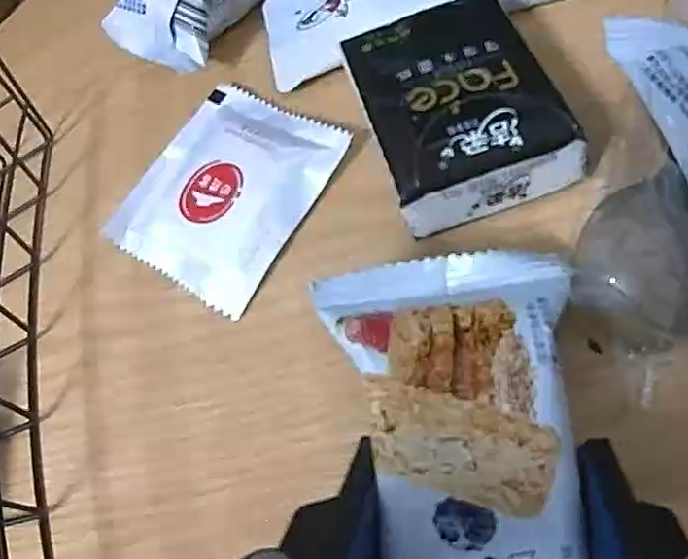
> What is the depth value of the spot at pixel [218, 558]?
Depth: 0.138 m.
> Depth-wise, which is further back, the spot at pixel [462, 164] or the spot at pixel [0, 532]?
The spot at pixel [0, 532].
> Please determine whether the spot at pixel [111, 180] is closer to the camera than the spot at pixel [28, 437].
no
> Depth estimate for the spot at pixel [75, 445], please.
0.165 m or so.
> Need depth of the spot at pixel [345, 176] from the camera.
Close to 0.169 m.
